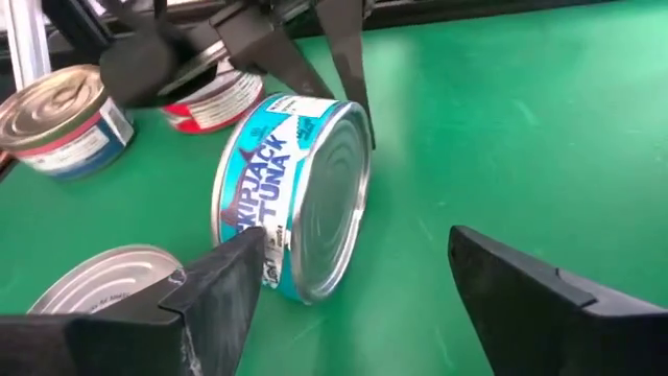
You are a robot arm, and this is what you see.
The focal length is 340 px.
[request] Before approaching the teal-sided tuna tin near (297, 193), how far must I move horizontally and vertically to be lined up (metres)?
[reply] 0.022 m to the left and 0.015 m up
